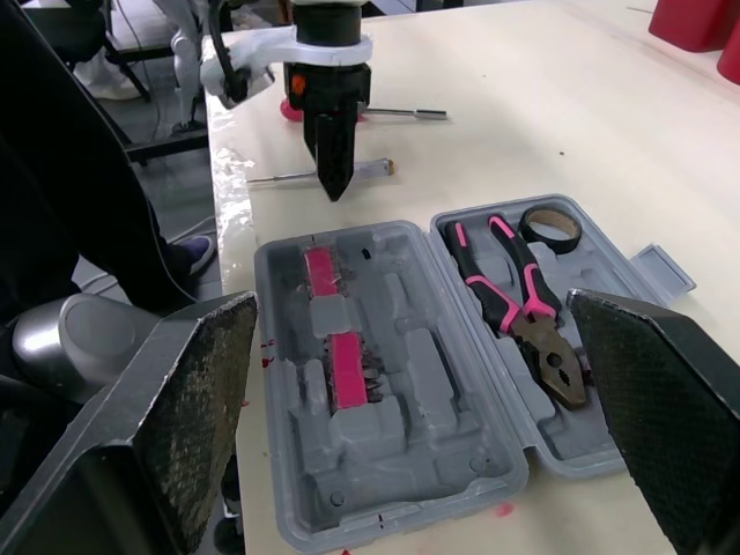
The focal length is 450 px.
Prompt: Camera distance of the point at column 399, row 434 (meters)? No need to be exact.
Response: About 0.23 m.

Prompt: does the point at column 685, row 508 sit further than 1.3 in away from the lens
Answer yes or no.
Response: Yes

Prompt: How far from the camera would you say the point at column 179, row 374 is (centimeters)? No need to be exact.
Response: About 6 cm from the camera.

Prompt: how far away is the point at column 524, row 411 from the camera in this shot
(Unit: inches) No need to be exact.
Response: The point at column 524, row 411 sits about 9 in away.

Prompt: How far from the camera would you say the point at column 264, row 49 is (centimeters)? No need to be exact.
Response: Roughly 30 cm from the viewpoint.

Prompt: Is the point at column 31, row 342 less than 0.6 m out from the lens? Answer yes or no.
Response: Yes

